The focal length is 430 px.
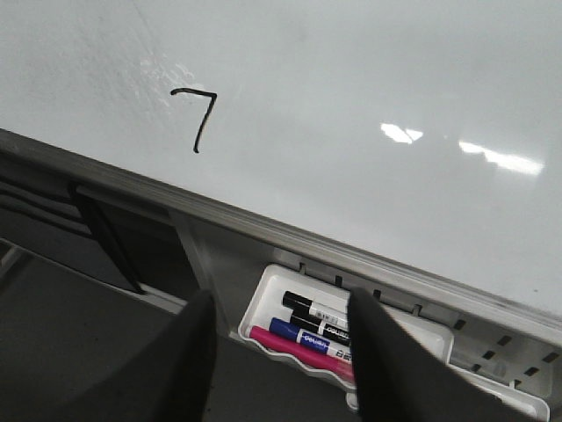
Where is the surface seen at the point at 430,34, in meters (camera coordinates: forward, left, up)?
(0.267, -0.090, 0.103)

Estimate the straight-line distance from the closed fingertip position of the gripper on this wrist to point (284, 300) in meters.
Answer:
0.347

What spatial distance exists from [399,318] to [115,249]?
0.416 m

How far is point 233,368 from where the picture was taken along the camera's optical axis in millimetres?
1071

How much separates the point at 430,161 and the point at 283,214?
11.2cm

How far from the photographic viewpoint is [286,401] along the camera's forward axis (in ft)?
3.345

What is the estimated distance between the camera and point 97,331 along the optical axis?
117.0cm

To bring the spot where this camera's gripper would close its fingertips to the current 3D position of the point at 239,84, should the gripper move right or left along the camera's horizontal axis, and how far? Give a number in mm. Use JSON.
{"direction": "left", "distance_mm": 34}

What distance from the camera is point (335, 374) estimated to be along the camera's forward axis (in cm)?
40.3

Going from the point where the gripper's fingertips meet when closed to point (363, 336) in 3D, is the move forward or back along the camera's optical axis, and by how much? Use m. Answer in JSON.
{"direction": "back", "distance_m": 0.019}

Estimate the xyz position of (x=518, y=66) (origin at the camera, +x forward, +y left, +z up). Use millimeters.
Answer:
(255, -137, 79)

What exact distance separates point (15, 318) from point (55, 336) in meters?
0.140

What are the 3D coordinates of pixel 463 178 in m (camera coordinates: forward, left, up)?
(0.278, -0.115, 0.015)

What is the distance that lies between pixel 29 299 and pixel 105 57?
1133mm

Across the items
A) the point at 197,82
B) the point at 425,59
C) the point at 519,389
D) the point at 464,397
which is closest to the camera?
the point at 464,397

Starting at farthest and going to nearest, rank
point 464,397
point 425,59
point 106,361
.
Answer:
point 106,361 > point 425,59 > point 464,397

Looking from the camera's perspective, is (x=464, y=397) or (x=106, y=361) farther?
(x=106, y=361)

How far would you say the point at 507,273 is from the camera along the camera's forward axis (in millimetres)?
281

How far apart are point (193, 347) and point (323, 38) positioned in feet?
0.822

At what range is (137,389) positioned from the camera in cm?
6.9

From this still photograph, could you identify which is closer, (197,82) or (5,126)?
(197,82)

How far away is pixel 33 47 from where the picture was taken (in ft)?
1.210

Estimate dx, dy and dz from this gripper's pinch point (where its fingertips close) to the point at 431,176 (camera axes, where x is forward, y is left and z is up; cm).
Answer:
(16.7, -9.6, 4.9)

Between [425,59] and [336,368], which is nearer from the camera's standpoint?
[425,59]

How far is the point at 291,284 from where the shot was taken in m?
0.461

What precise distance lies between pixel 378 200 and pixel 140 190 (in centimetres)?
19.8

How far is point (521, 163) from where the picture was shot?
265 millimetres
